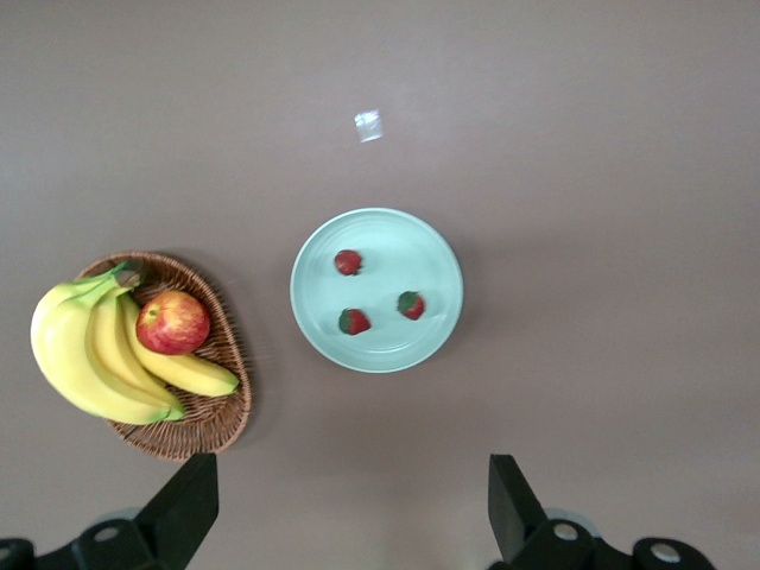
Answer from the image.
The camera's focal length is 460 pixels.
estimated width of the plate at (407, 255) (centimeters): 19.9
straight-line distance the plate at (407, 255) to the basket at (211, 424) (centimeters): 33.8
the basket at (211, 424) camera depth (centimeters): 60.0
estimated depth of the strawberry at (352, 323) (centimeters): 53.7
